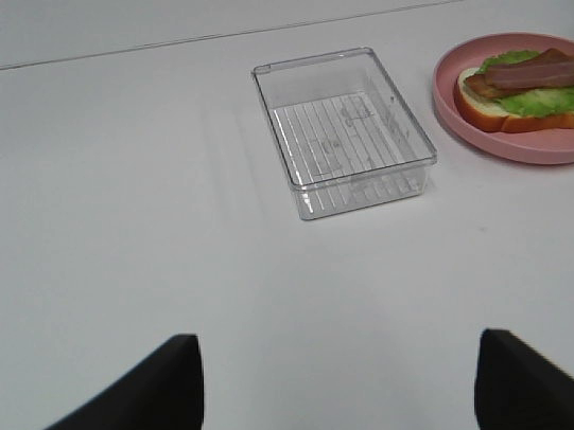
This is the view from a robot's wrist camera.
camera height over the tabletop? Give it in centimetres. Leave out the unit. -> 35.4
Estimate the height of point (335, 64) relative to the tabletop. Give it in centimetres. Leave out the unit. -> 3.8
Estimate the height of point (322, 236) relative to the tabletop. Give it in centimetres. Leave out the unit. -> 0.0
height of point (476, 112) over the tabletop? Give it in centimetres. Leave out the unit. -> 2.2
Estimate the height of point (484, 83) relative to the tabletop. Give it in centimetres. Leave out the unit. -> 3.5
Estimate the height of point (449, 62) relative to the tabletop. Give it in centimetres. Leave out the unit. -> 2.2
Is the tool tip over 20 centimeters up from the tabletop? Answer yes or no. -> yes
